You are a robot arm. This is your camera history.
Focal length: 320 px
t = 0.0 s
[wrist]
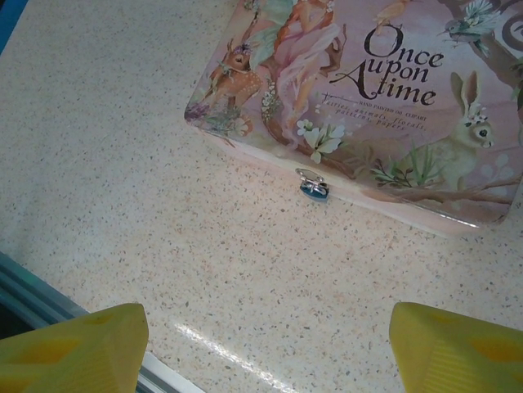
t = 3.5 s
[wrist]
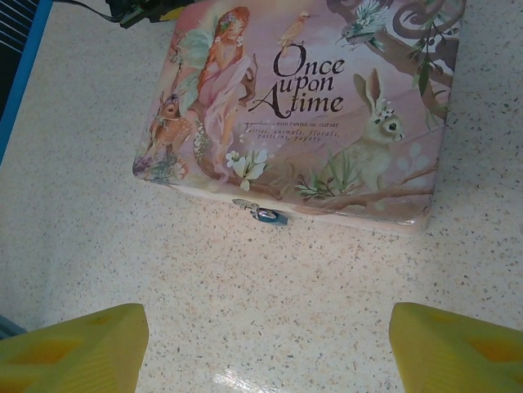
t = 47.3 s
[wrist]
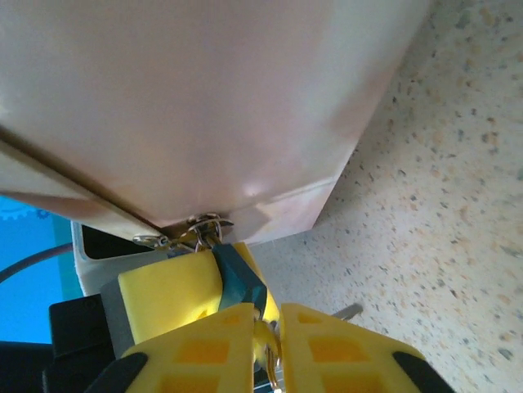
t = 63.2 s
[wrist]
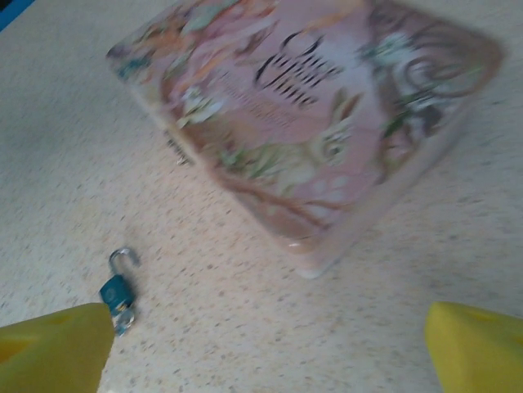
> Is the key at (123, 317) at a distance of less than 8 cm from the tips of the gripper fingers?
nope
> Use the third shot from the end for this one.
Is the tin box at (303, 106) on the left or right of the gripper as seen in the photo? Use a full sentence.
To reach the tin box at (303, 106), the hand has to go right.
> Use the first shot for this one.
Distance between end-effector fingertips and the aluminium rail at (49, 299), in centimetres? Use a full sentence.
From the end effector fingertips to the aluminium rail at (49, 299) it is 40.1 cm.
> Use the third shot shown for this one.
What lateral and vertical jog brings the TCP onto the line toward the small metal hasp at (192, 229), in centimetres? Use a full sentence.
The sideways and vertical offset from the gripper's axis to the small metal hasp at (192, 229) is 2.7 cm to the left and 1.1 cm up.
